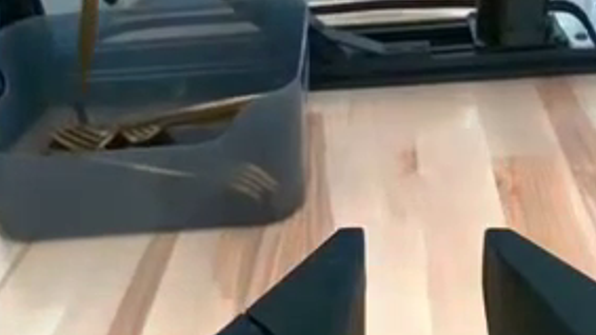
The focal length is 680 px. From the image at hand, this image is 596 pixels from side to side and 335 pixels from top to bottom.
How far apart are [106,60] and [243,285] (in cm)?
21.7

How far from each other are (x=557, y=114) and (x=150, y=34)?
283 millimetres

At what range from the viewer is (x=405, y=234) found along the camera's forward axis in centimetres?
36.7

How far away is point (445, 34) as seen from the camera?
0.535m

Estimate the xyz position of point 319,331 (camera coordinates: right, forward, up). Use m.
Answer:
(0.002, 0.072, -0.017)

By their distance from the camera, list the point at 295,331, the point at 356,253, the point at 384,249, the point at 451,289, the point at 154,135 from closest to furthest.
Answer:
the point at 295,331, the point at 356,253, the point at 451,289, the point at 384,249, the point at 154,135

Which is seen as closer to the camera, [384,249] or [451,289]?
[451,289]

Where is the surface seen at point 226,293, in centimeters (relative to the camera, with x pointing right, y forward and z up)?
(-3.5, 34.9, -6.3)

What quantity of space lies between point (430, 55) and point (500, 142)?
102 mm

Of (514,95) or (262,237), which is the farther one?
(514,95)

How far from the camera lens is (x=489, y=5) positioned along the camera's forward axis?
18.70 inches

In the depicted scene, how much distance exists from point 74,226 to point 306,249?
13.4 cm

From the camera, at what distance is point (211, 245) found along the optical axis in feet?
1.255

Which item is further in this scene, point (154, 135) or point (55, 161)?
point (154, 135)

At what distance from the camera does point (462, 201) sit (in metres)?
0.382

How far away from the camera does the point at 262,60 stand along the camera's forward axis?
47.6 cm

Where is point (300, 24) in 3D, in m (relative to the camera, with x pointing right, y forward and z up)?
(0.002, 0.460, 0.097)

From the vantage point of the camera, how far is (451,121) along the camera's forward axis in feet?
1.498

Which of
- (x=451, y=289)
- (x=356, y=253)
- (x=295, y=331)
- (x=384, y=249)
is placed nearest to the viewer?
(x=295, y=331)

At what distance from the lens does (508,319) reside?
0.088m

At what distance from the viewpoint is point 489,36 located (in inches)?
19.23

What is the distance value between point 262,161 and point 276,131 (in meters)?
0.019

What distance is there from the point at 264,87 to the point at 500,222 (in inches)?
7.81
